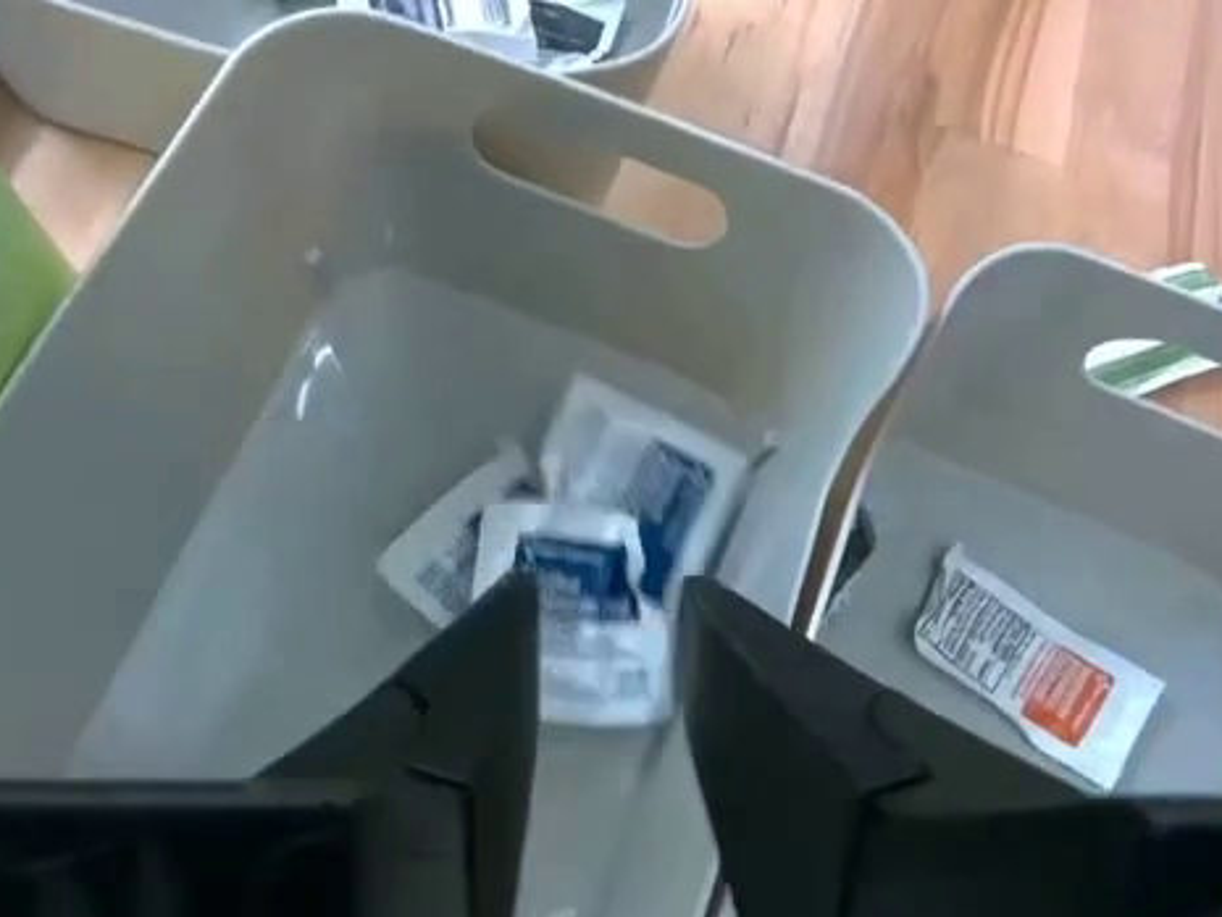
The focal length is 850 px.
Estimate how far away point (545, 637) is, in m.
0.194
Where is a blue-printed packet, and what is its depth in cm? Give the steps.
Pixel: (563, 542)
Edge pixels: (572, 505), (572, 723)
Size in the image = 723 − 505 = 218 px
True size ≈ 5.0 cm
Distance = focal length × true size / size in the image = 850 × 5.0 / 218 = 19.5 cm
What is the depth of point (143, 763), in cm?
18.9
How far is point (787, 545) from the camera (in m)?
0.175
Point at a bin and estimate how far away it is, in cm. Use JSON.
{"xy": [335, 319], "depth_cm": 22.8}
